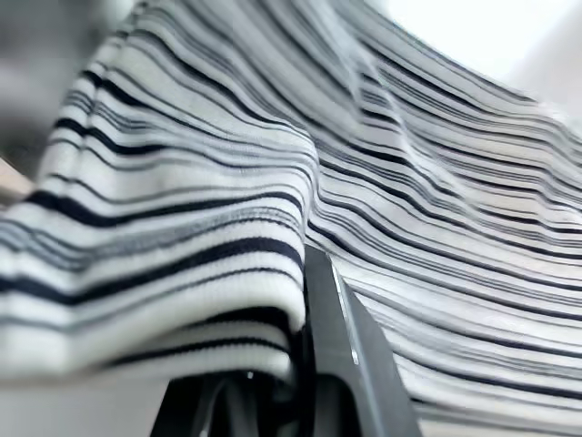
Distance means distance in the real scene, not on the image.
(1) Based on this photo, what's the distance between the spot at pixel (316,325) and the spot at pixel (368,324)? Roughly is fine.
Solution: approx. 0.01 metres
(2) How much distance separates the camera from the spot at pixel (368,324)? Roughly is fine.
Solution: approx. 0.06 metres
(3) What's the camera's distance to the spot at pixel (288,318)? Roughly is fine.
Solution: approx. 0.06 metres
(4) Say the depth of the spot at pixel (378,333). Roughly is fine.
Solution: approx. 0.06 metres
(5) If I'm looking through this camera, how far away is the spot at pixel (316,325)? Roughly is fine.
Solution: approx. 0.06 metres
